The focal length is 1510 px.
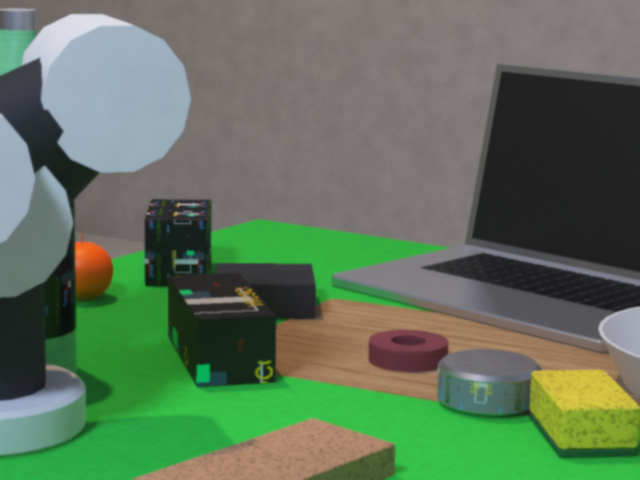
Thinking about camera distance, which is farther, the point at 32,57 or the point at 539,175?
the point at 539,175

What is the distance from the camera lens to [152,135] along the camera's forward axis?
3.612 feet

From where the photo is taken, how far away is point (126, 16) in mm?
4828

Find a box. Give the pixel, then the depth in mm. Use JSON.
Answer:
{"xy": [177, 239], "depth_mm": 1608}

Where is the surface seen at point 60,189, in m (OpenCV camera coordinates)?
(-0.186, -0.036, 1.087)

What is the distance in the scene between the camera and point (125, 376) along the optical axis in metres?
1.304

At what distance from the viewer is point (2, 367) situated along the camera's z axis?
111.8 cm

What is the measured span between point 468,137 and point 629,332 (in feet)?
9.746

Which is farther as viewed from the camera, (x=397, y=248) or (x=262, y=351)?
(x=397, y=248)

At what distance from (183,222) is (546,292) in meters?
0.388

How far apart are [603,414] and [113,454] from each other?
36.4 cm

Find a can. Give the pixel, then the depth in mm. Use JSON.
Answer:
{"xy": [486, 382], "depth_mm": 1203}

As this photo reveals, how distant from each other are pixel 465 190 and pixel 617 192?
268.5 centimetres

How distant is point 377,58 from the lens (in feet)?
14.464

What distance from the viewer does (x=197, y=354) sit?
1270 millimetres

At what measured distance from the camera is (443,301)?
5.014 ft

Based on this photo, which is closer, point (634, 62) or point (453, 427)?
point (453, 427)

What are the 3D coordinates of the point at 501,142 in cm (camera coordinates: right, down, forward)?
(21.3, -11.4, 177.3)

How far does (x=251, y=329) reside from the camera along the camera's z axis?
1.278 m
